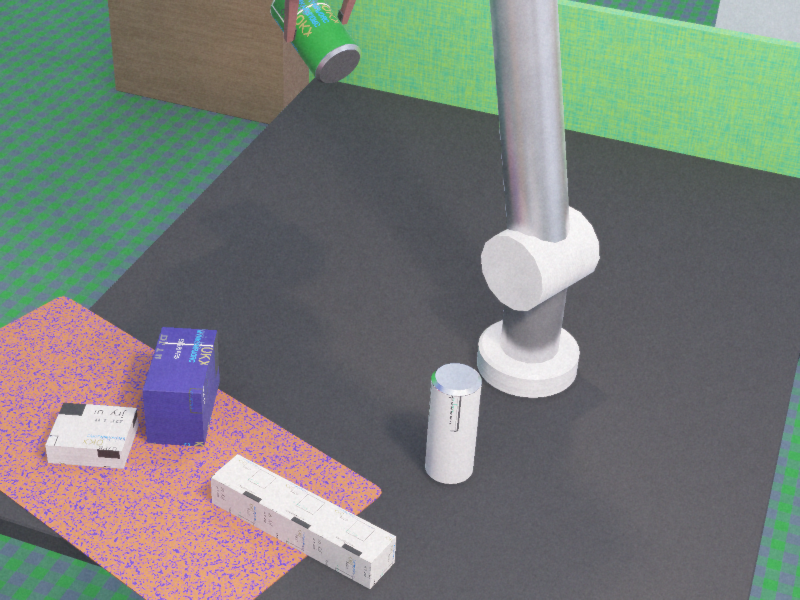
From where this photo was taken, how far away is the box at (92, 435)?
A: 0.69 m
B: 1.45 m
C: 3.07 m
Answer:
B: 1.45 m
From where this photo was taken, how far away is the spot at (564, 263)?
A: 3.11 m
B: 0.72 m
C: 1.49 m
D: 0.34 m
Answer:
C: 1.49 m
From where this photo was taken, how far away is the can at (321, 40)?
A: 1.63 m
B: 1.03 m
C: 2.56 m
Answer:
A: 1.63 m
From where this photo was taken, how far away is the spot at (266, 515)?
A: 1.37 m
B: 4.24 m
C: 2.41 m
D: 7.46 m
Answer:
A: 1.37 m
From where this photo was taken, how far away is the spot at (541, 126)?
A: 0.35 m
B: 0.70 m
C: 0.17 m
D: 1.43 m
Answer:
D: 1.43 m
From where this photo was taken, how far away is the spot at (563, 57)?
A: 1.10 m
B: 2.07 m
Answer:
B: 2.07 m
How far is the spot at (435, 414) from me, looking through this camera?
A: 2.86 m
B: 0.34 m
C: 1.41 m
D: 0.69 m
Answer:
C: 1.41 m
